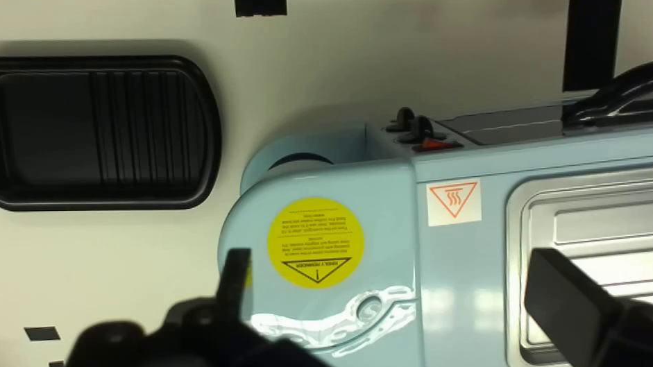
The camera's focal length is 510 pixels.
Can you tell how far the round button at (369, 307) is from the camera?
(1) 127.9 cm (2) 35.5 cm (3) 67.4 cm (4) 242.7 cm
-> 2
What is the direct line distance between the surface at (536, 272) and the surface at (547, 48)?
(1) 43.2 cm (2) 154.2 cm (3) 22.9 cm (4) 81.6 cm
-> 1
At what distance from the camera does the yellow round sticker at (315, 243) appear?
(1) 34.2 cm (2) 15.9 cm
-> 1
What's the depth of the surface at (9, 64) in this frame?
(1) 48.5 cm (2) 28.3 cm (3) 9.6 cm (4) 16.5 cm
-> 1
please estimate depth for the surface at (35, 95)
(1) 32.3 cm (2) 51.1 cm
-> 2
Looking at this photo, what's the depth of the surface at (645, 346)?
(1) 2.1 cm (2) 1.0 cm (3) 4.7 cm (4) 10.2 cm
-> 4
